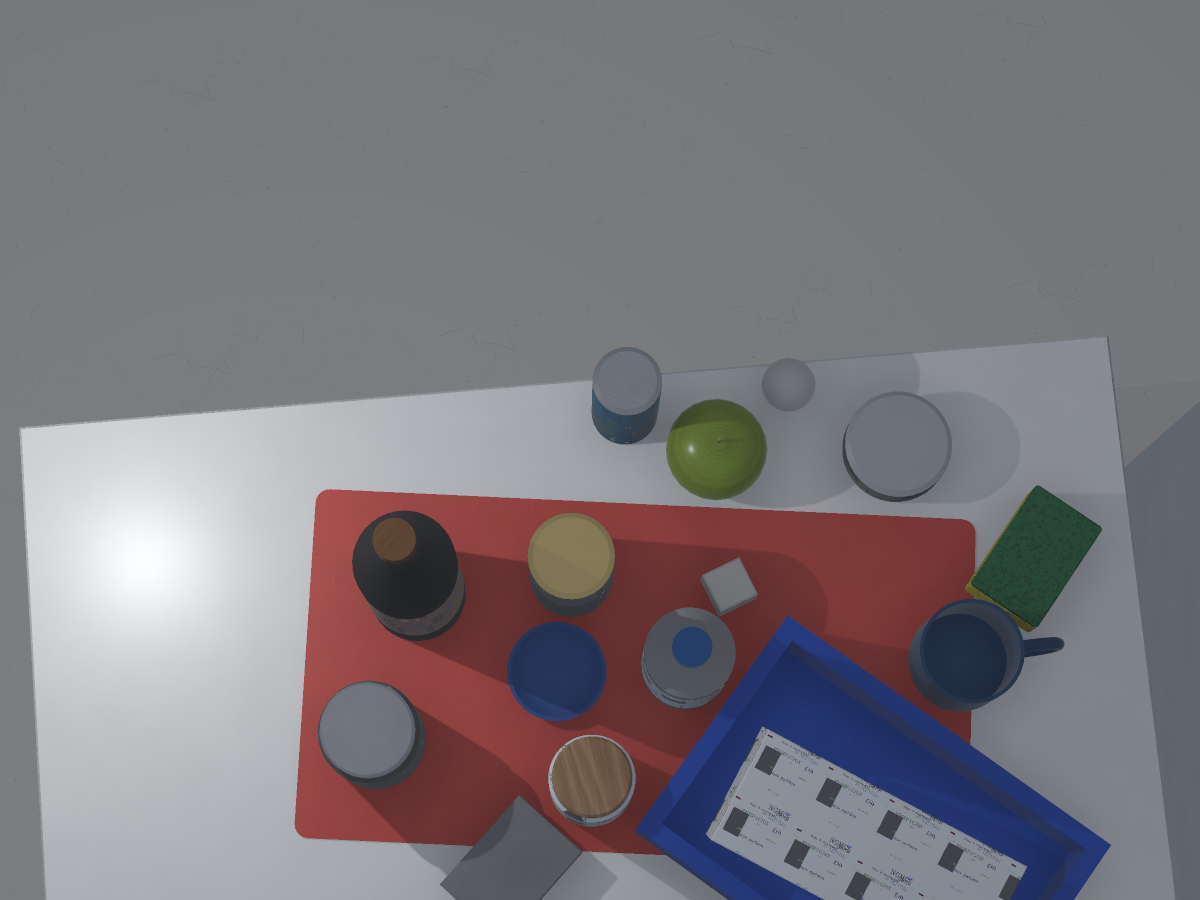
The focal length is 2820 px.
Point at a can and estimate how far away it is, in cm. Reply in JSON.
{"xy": [897, 446], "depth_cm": 223.2}
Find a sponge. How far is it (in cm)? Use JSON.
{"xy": [1034, 558], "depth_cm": 221.2}
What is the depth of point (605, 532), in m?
2.132
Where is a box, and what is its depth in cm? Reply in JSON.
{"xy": [849, 834], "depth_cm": 210.9}
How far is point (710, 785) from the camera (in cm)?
221.5
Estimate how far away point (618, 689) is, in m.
2.231
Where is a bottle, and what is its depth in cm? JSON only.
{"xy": [409, 575], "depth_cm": 201.1}
